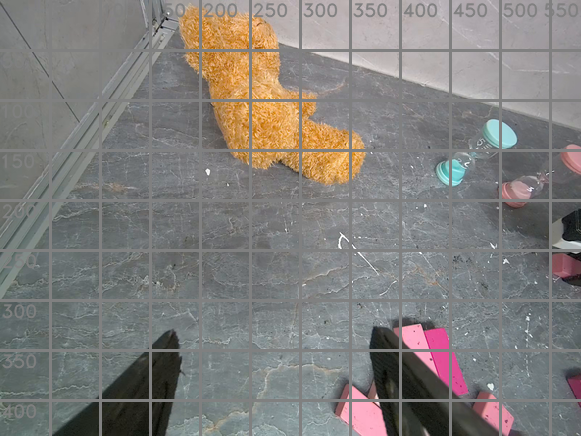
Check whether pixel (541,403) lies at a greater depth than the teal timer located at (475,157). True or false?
false
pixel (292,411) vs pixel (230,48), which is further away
pixel (230,48)
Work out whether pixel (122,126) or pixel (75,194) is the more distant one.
pixel (122,126)
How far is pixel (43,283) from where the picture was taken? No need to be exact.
around 0.25 m
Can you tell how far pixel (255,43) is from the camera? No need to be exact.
around 0.32 m
